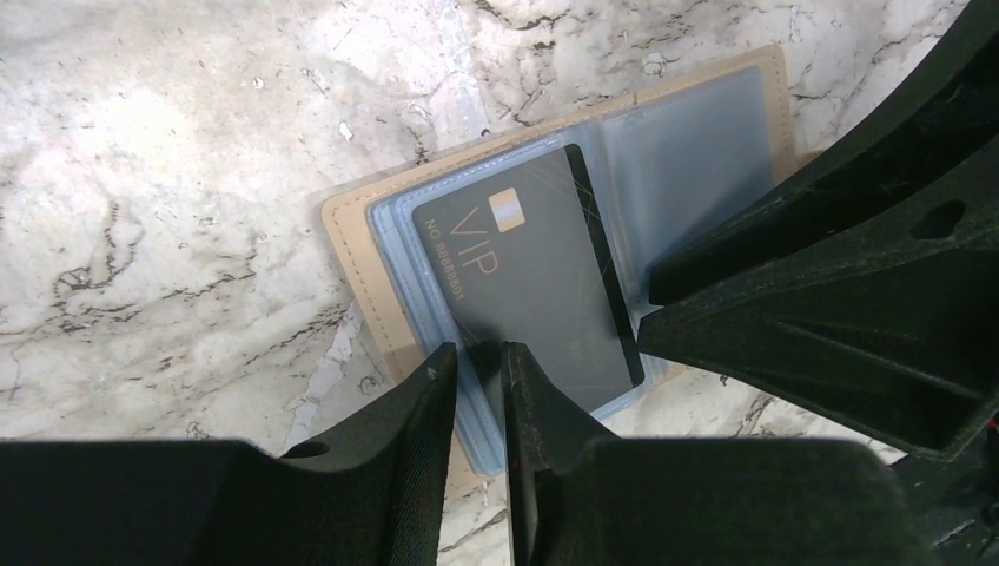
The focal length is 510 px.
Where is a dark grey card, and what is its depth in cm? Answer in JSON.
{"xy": [530, 294], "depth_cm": 16.3}
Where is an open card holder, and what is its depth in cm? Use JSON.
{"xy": [695, 153], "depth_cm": 17.5}
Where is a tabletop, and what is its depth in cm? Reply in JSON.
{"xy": [154, 177], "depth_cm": 12.7}
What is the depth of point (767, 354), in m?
0.142
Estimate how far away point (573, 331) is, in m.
0.171
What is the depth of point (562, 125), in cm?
15.9
